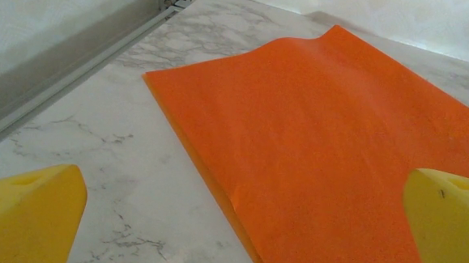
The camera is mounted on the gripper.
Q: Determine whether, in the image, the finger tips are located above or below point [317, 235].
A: Above.
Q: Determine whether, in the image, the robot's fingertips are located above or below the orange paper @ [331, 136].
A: Below.
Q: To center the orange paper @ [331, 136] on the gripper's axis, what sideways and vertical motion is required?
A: Right: 3.0 in; down: 4.1 in.
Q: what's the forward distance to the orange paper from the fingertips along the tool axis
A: Around 6.1 in.
